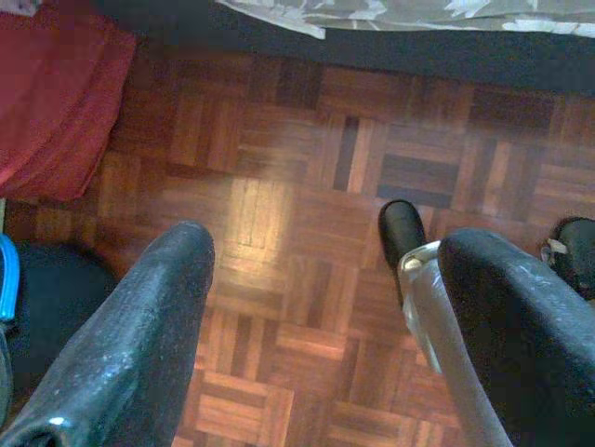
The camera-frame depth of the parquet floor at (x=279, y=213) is 681 mm.
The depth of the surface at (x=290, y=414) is 710 mm.
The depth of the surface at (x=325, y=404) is 699 mm.
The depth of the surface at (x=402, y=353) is 674 mm.
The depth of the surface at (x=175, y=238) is 85 mm.
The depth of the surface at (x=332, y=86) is 648 mm.
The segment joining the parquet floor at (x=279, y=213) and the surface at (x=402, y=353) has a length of 332 mm.
